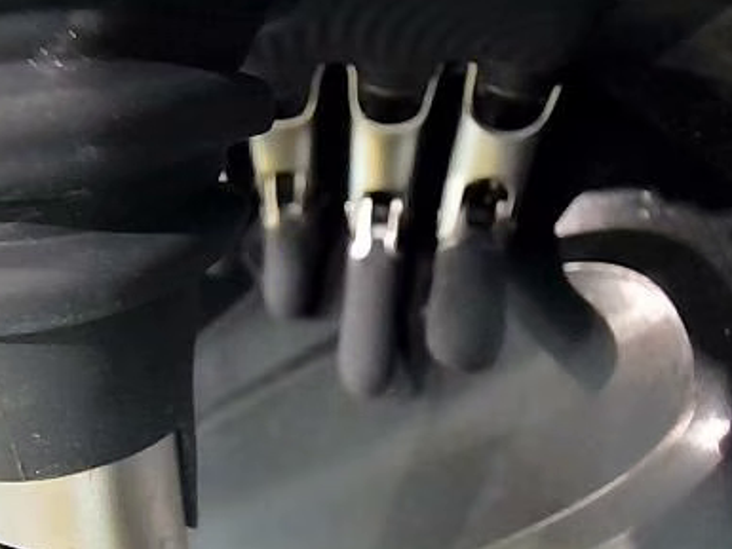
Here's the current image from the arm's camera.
which farther pixel column 729, row 25 vs pixel column 175, row 396:
Pixel column 729, row 25
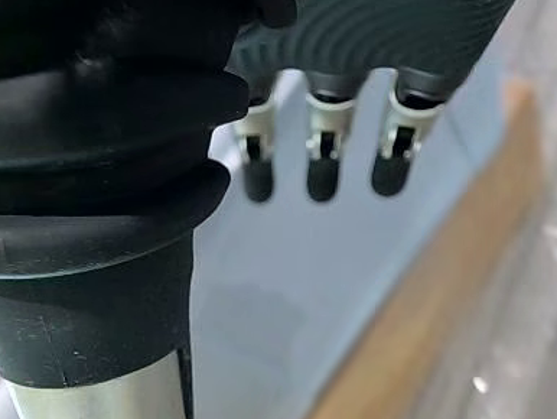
which farther pixel column 28, row 331 vs pixel column 424, row 294:
Pixel column 424, row 294
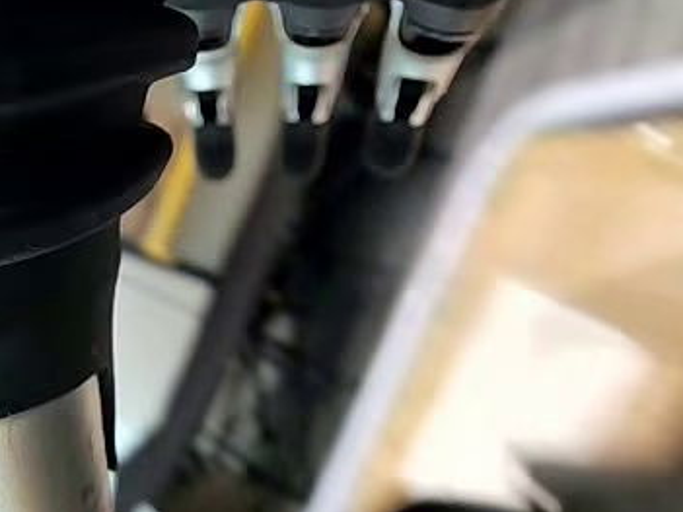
which farther pixel column 528, row 296 vs pixel column 94, row 263:
Pixel column 528, row 296
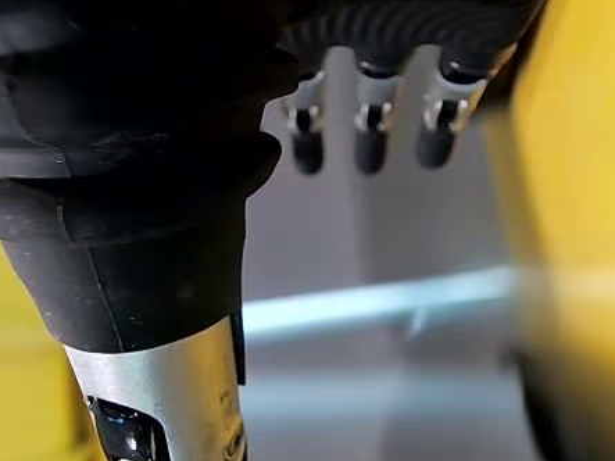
which farther pixel column 311, row 27 vs pixel column 71, row 311:
Pixel column 311, row 27
